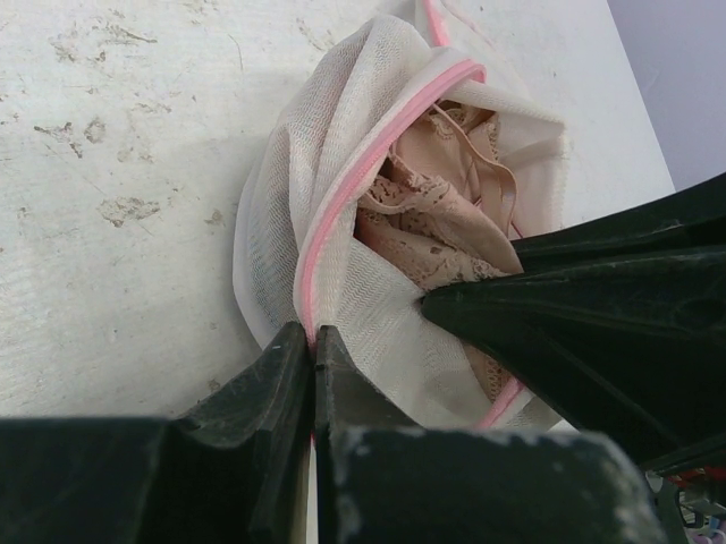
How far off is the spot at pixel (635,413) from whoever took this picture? 0.135 metres
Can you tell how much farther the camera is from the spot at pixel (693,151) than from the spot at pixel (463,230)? 0.482 metres
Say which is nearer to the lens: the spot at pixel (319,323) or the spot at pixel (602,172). the spot at pixel (319,323)
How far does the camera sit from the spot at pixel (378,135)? 0.145 metres
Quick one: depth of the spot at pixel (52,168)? 0.166 metres
